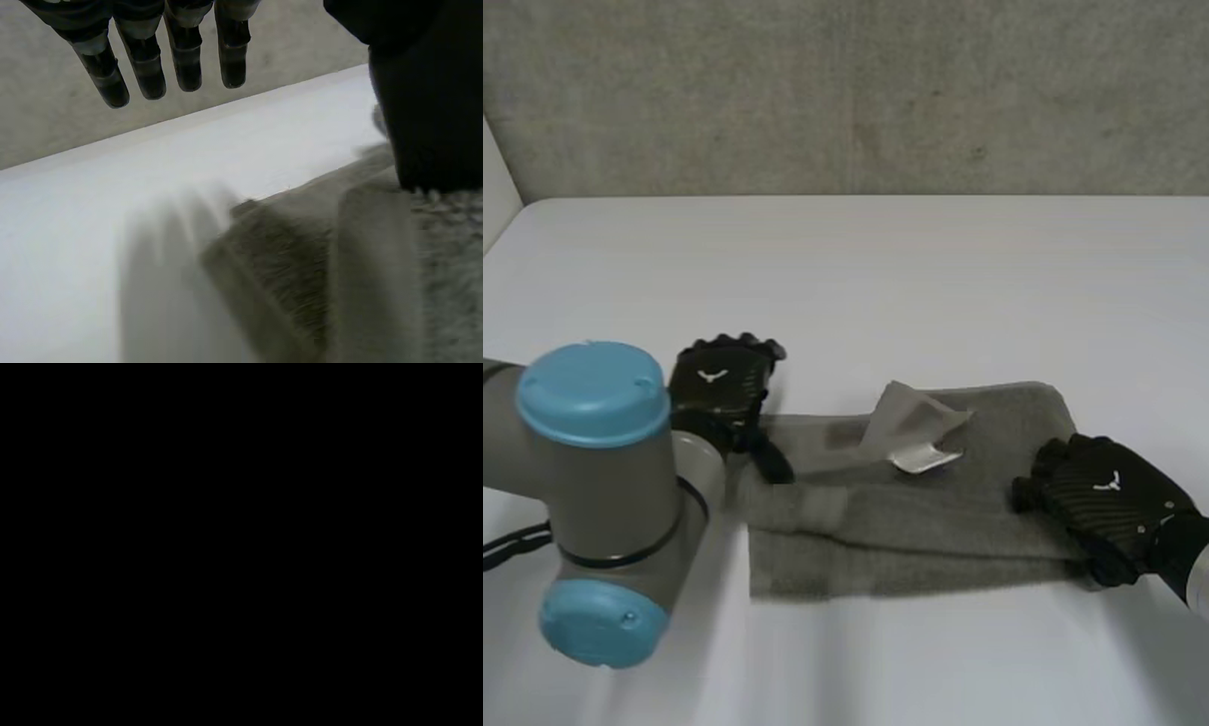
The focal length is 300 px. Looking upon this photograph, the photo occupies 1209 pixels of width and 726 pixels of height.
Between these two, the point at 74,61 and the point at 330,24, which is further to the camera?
the point at 330,24

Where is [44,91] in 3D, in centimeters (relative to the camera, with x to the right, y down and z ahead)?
(-37.1, -17.5, 55.2)

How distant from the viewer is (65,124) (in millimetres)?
583

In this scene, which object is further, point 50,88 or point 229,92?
point 229,92

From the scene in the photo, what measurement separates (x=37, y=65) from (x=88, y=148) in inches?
6.68

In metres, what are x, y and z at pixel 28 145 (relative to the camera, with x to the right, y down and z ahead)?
(-0.415, -0.075, 0.571)

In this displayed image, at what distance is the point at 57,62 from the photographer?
54.4 centimetres

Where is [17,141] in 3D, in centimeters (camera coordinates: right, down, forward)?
(-43.0, -8.1, 56.2)

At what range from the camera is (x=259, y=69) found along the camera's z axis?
693 mm

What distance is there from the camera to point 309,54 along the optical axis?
727mm

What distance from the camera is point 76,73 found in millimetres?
561

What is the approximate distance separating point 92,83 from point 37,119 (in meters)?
0.124

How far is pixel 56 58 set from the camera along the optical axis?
542mm

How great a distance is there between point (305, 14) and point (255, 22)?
0.433ft

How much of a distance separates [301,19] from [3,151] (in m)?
0.687

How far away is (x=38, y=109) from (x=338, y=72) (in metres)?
0.681

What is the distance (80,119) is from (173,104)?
0.187 m

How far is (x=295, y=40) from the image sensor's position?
703 mm

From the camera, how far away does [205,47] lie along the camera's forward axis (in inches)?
24.93

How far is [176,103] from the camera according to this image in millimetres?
649

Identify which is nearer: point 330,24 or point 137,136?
point 137,136
